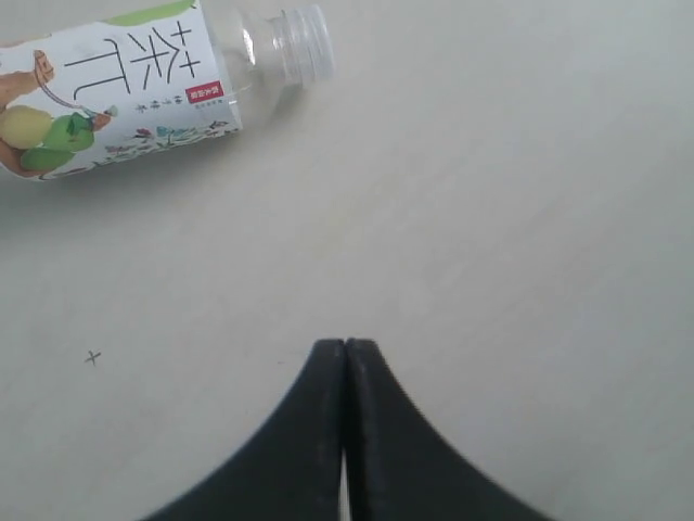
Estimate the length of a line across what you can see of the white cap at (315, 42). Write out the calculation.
Physical size ~ 1.9 cm
Edge pixels: (293, 49), (330, 39)
Size in the image = sqrt((330 - 293)**2 + (49 - 39)**2) = 38 px
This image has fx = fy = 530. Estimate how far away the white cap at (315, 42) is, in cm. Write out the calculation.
Depth = focal length * physical size / size in the image = 530 * 1.9 / 38 = 26.5 cm
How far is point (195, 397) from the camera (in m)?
0.305
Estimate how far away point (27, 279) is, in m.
0.302
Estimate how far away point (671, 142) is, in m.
0.323
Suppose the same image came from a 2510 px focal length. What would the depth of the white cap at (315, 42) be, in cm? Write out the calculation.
Depth = focal length * physical size / size in the image = 2510 * 1.9 / 38 = 125.5 cm
